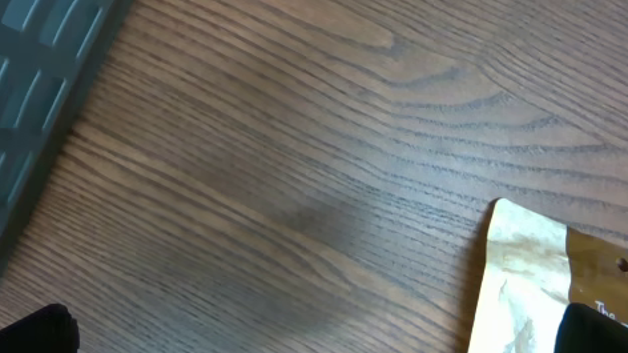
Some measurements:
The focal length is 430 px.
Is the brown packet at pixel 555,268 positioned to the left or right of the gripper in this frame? right
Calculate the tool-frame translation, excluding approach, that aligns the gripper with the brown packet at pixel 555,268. right by 129 mm and down by 68 mm
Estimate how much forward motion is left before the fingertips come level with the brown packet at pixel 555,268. 108 mm
